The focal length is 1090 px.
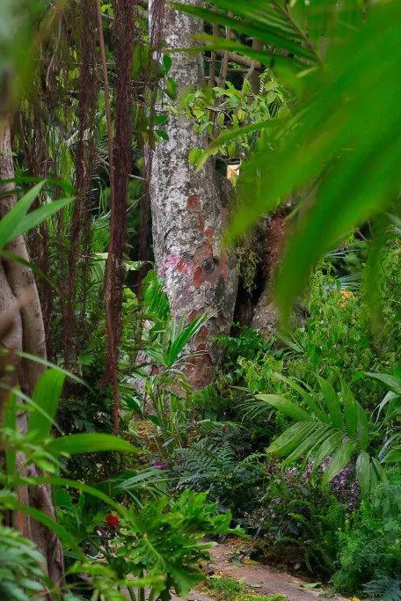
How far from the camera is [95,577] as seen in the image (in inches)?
112

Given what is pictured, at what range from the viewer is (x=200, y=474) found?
7.00 metres

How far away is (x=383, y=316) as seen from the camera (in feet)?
21.1

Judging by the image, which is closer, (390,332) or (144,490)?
(144,490)

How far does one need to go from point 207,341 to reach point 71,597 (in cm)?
616

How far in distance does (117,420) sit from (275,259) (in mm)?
4576

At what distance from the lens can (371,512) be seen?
18.3ft

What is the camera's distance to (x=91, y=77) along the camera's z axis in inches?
157

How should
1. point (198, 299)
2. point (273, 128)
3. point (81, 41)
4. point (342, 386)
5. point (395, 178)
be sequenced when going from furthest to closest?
point (198, 299) > point (342, 386) > point (81, 41) > point (273, 128) > point (395, 178)

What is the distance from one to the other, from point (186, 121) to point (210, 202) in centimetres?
70

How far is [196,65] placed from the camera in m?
9.10

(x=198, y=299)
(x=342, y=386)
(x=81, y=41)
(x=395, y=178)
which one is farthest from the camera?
(x=198, y=299)

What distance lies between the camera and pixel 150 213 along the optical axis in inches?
377

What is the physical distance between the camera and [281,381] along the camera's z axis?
6.53 meters

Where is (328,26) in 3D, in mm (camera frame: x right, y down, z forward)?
(258, -550, 2224)

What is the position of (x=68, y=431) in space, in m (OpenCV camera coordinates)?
(-0.52, 0.52, 4.31)

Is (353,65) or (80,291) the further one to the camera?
(80,291)

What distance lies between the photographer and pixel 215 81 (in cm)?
810

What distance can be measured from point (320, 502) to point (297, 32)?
4065 millimetres

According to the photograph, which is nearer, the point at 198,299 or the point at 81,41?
the point at 81,41

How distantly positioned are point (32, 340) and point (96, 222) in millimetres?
1934

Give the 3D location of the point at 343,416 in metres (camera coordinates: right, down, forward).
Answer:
(0.79, 0.64, 5.98)

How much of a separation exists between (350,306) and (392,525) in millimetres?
2230
